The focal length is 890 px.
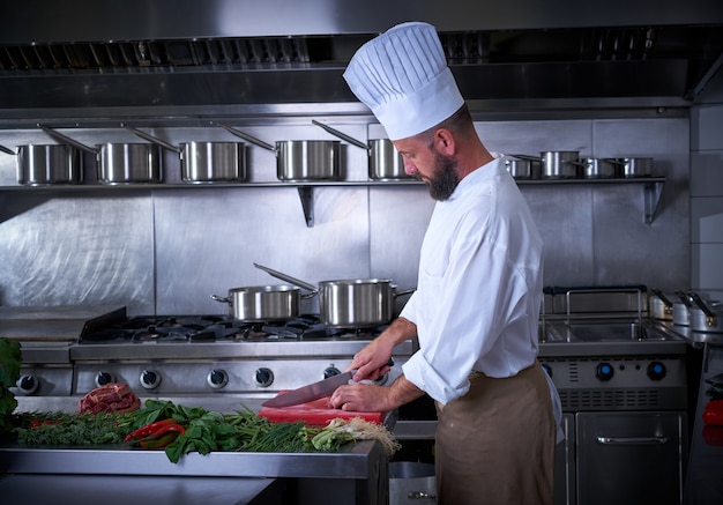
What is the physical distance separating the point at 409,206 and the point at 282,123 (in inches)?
29.6

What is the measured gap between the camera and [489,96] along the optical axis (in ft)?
13.9

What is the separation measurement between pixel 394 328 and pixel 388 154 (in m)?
1.65

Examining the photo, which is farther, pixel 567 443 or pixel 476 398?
pixel 567 443

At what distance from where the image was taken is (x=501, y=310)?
7.02 ft

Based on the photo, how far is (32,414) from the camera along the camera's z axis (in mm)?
2223

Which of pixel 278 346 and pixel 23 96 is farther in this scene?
pixel 23 96

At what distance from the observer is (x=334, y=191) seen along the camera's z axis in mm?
4418

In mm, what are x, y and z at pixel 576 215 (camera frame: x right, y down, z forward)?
(1057, -181, 4367)

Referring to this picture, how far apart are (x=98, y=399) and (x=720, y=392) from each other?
5.38 ft

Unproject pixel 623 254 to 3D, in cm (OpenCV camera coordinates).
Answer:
(128, 1, 434)

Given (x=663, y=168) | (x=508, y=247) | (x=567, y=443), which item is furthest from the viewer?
(x=663, y=168)

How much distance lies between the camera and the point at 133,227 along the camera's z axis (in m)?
4.50

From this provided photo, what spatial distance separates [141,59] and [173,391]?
62.9 inches

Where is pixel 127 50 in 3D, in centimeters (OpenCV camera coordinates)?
(-111, -96, 424)

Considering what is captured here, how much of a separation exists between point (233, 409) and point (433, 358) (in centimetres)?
58

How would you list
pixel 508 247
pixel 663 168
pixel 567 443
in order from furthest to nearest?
pixel 663 168
pixel 567 443
pixel 508 247

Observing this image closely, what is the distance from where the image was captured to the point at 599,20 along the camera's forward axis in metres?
3.76

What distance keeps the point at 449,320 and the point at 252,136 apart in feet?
7.97

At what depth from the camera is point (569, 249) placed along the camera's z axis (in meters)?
4.37

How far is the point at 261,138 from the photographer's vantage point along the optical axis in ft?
14.5

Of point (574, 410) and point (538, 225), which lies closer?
point (574, 410)

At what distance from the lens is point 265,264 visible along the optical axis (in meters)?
4.45
